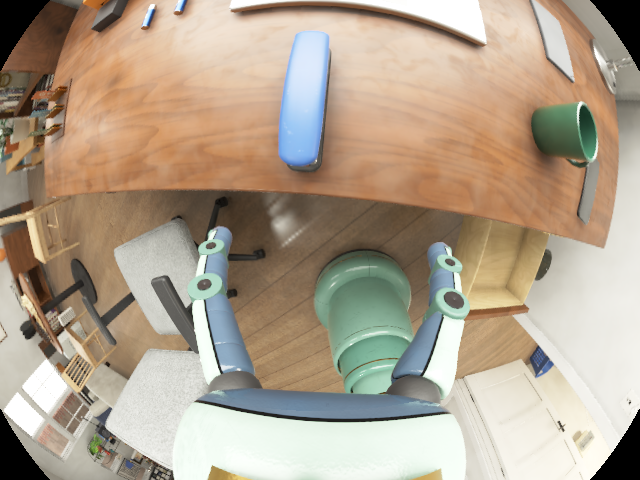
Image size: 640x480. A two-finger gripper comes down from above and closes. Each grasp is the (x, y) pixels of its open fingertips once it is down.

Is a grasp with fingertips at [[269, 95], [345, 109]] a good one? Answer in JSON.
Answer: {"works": true}

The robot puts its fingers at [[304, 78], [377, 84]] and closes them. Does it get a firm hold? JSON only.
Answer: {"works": false, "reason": "finger_hits_object"}

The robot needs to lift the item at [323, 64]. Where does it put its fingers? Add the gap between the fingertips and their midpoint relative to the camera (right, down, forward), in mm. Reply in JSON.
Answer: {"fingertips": [[276, 94], [338, 97]], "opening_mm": 58, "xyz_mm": [-12, -134, 171]}

